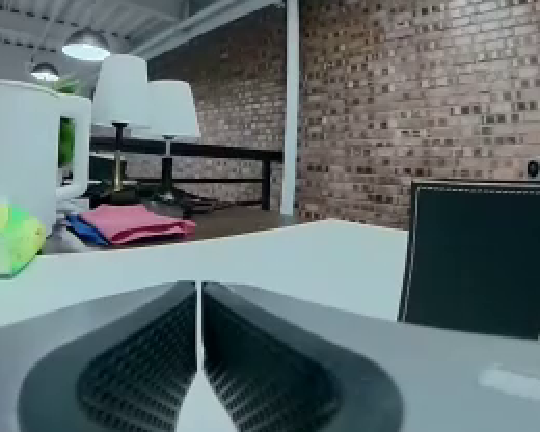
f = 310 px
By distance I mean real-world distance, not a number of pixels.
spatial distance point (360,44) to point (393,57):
0.30 metres.
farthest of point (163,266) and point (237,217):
Point (237,217).
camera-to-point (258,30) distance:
2.81 metres.
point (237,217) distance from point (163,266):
0.41 metres.
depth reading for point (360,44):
2.17 metres.
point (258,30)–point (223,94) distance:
0.80 metres.
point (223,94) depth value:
3.22 metres.
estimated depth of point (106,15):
3.73 metres.
